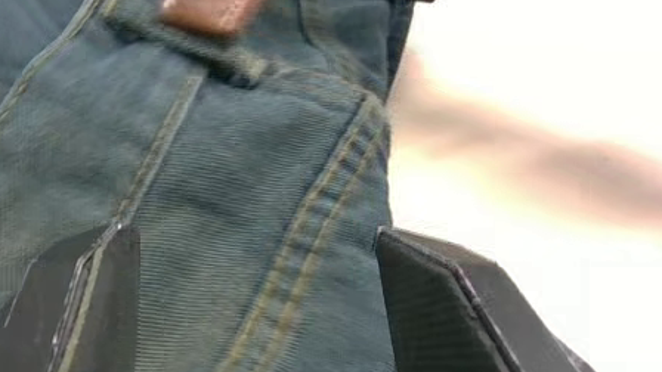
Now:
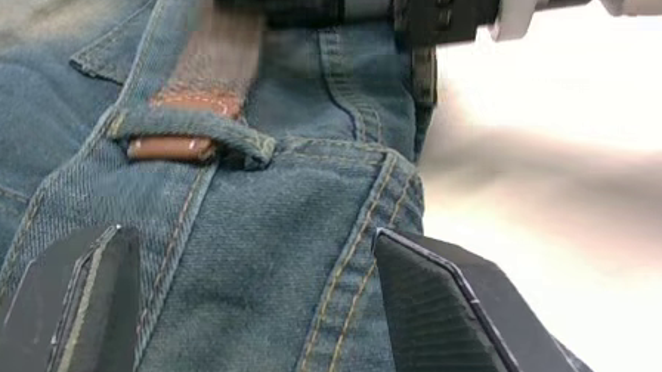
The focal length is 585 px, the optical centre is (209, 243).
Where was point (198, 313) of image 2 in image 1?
[176, 213]
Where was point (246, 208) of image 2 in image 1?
[230, 121]
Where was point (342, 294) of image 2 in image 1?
[314, 215]
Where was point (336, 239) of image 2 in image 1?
[313, 165]
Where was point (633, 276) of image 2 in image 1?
[563, 241]
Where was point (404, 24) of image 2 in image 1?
moved
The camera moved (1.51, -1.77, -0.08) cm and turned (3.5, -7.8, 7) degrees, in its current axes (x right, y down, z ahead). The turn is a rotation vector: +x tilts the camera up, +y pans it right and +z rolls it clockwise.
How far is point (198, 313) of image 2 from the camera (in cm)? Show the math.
Same point in image 1: (176, 213)
Lens distortion: small
With the camera's turn undone = (176, 213) rotated by (-3.5, 7.8, -7) degrees = (254, 248)
Parallax in y = 248 − 313 = -65 px
Pixels from centre = 248 − 243 = 5 px
Depth = (focal length × move down − pixels from centre × move ahead) / parallax = (585 × (-1.77) − 5 × (-0.08)) / (-65) = (-1035.45 − (-0.4)) / (-65) = -1035.05 / (-65) = 15.9 cm
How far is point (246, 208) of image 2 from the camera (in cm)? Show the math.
Same point in image 1: (230, 121)
Lens distortion: small
With the camera's turn undone = (230, 121) rotated by (-3.5, 7.8, -7) degrees = (297, 150)
Parallax in y = 150 − 208 = -58 px
Pixels from centre = 150 − 243 = -93 px
Depth = (focal length × move down − pixels from centre × move ahead) / parallax = (585 × (-1.77) − (-93) × (-0.08)) / (-58) = (-1035.45 − 7.44) / (-58) = -1042.89 / (-58) = 18.0 cm
